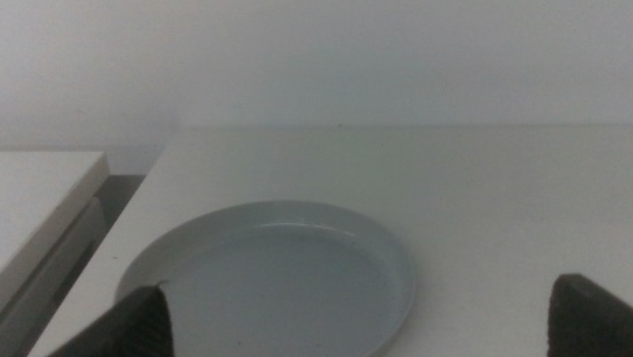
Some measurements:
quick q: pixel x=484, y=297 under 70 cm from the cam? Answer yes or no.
yes

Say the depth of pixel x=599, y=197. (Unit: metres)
From the viewpoint of this photo, pixel x=599, y=197 is 0.520 m away.

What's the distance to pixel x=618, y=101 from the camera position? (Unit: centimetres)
The estimated depth of pixel x=618, y=101 from the camera is 63.3 cm.

